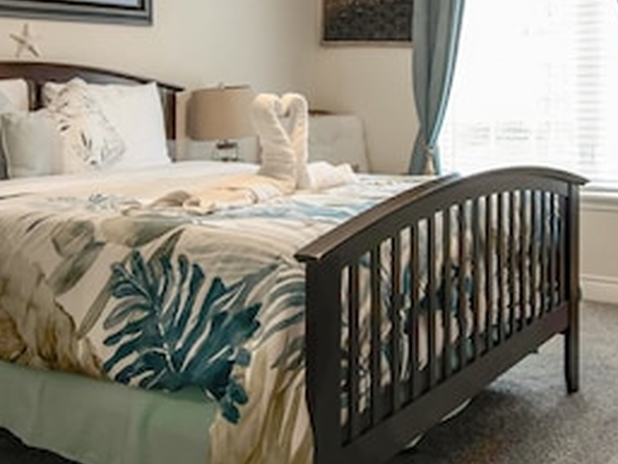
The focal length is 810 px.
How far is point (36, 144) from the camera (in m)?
2.90
